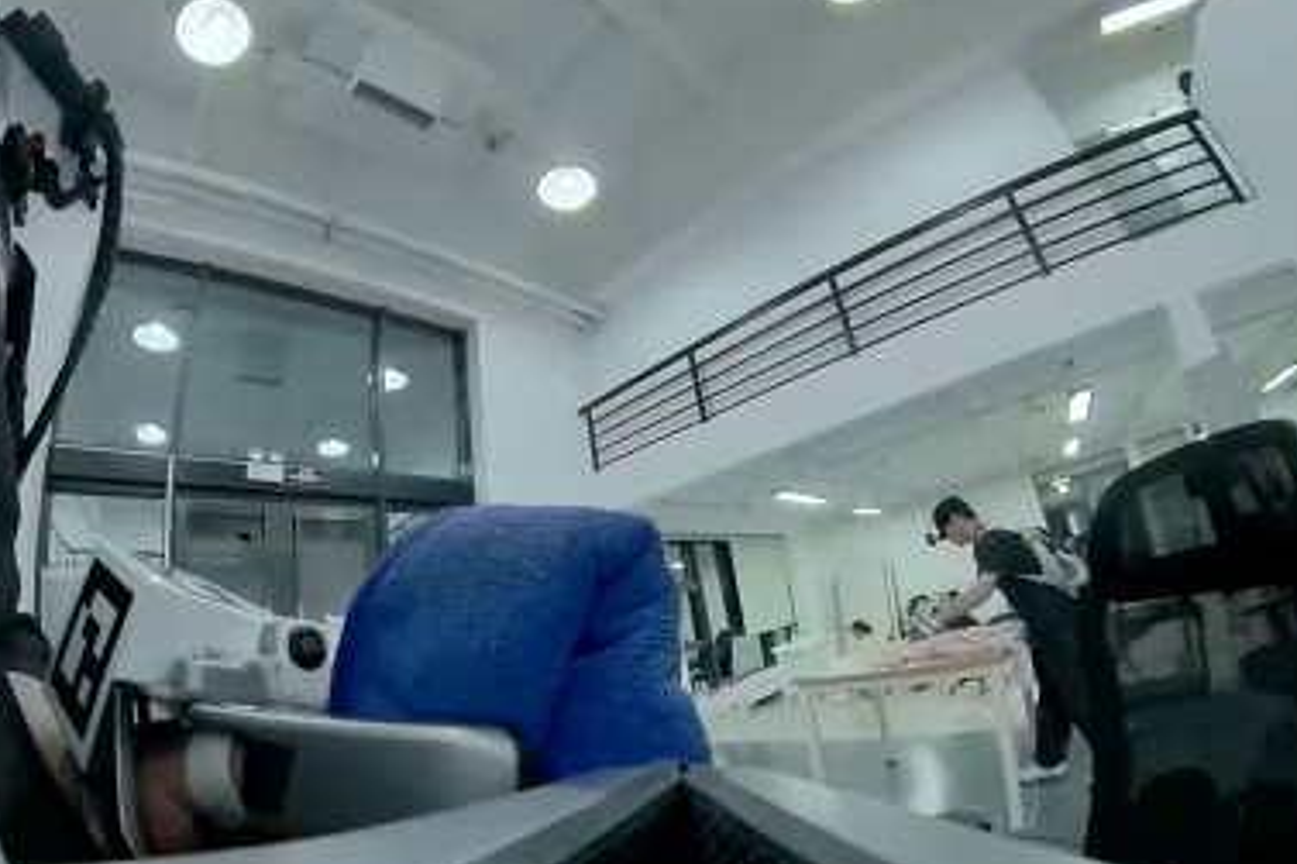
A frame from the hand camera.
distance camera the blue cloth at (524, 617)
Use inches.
Approximately 5.0 inches

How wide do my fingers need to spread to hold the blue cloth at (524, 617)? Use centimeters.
Approximately 6.3 centimeters

